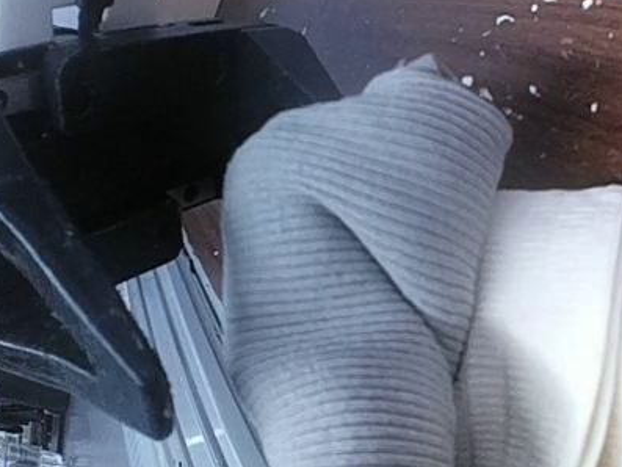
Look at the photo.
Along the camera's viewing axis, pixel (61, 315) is 7.7 cm out.
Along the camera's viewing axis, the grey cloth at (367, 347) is 6.5 cm out.
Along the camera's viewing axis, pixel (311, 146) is 7.4 cm out.
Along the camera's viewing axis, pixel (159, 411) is 7.0 cm out.
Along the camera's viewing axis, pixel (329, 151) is 7.3 cm out.
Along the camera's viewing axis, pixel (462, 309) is 6.8 cm out.
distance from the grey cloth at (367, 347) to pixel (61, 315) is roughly 4.8 cm
